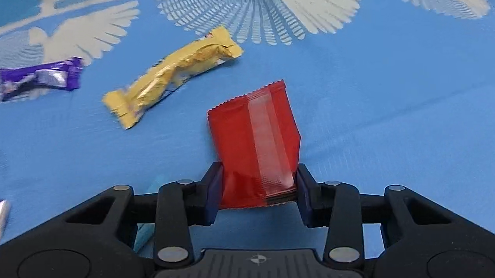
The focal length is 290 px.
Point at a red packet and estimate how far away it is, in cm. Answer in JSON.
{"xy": [258, 145], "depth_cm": 14.3}
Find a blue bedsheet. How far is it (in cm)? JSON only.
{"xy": [418, 113], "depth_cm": 20.8}
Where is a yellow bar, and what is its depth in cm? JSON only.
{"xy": [173, 79], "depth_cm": 22.7}
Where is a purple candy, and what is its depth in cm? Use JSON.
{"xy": [39, 79], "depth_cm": 23.3}
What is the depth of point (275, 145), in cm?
14.2
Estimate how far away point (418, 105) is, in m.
0.214
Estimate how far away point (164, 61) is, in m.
0.223
